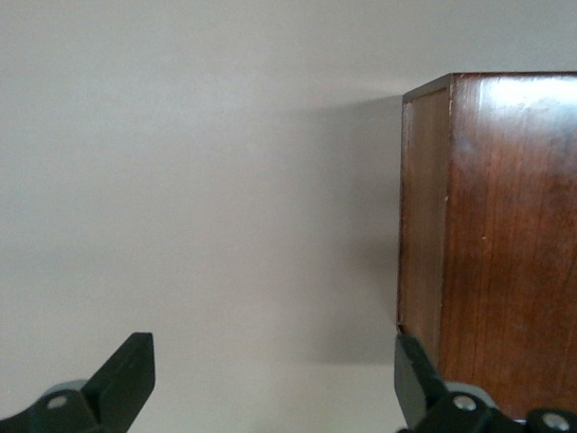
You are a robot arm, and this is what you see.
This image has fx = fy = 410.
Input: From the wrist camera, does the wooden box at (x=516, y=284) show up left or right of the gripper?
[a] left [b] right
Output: b
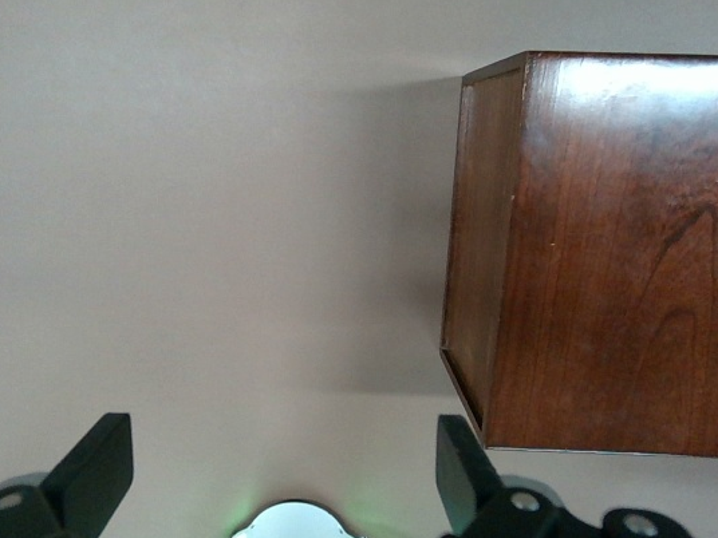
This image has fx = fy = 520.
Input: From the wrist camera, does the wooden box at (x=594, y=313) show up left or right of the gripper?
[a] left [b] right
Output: b
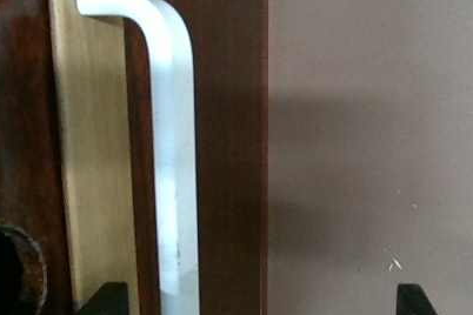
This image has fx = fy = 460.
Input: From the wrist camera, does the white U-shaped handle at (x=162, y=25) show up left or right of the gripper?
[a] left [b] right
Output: a
